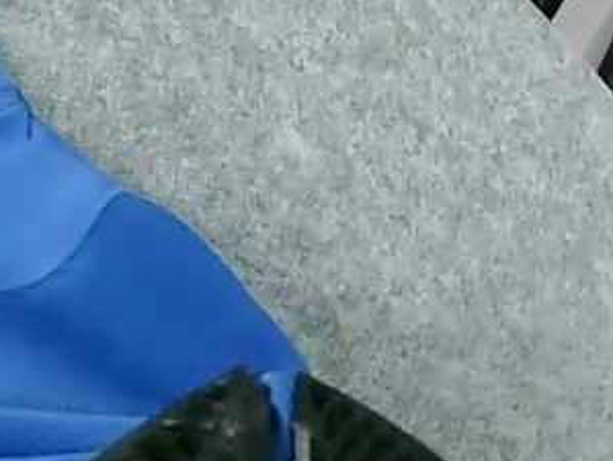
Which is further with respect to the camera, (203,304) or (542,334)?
(542,334)

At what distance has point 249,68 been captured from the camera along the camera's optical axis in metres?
0.296

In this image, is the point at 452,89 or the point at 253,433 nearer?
the point at 253,433

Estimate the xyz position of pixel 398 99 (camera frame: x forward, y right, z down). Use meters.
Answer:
(0.318, 0.031, -0.045)

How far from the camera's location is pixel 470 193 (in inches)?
12.84

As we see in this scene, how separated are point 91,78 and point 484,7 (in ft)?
0.483

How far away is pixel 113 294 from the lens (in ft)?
0.755

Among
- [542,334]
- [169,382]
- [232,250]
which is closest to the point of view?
[169,382]

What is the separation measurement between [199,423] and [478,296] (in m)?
0.214

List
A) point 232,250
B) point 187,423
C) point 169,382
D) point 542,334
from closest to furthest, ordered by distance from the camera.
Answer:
point 187,423, point 169,382, point 232,250, point 542,334

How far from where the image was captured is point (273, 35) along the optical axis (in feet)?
0.987

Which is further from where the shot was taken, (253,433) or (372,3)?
(372,3)

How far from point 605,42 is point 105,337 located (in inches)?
38.94

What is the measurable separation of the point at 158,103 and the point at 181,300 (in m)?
0.075

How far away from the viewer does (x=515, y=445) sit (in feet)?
1.054

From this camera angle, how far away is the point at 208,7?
0.293 meters

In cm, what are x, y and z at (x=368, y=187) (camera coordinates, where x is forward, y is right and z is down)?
(30.8, 2.0, -1.4)

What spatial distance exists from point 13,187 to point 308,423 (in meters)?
0.138

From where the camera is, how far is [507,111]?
1.108ft

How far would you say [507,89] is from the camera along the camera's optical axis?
339 millimetres

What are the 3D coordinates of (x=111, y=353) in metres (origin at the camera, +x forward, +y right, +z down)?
(0.227, -0.047, 0.030)

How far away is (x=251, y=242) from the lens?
28.8 cm

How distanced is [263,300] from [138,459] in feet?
0.576
